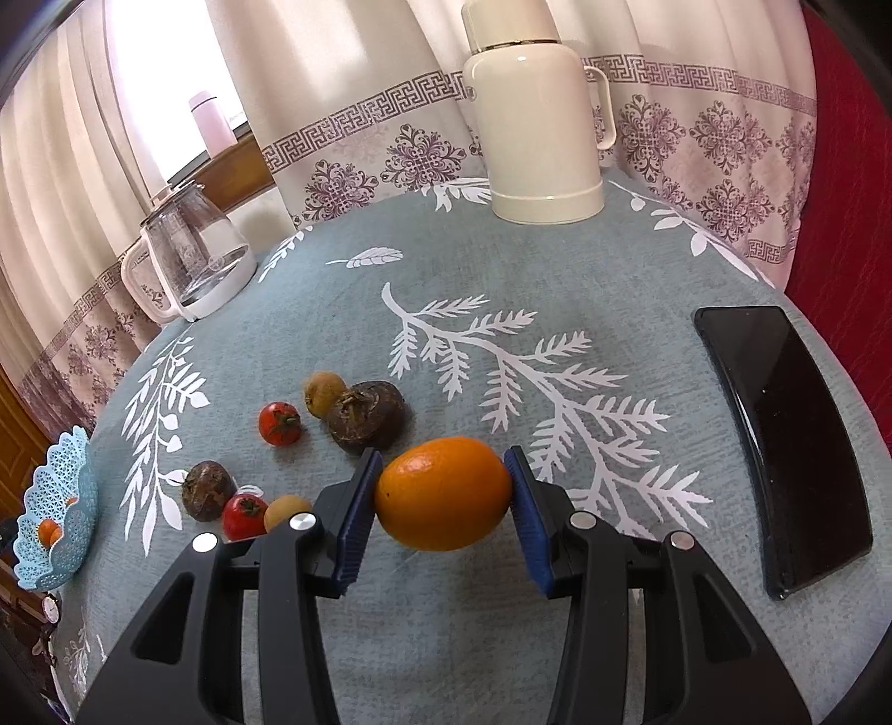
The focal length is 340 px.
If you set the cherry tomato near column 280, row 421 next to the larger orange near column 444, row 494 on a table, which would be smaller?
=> The cherry tomato
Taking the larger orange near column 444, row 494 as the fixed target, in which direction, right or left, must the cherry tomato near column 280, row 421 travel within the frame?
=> Right
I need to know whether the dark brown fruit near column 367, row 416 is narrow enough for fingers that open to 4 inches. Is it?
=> Yes
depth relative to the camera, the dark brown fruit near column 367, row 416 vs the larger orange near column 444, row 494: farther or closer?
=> Farther
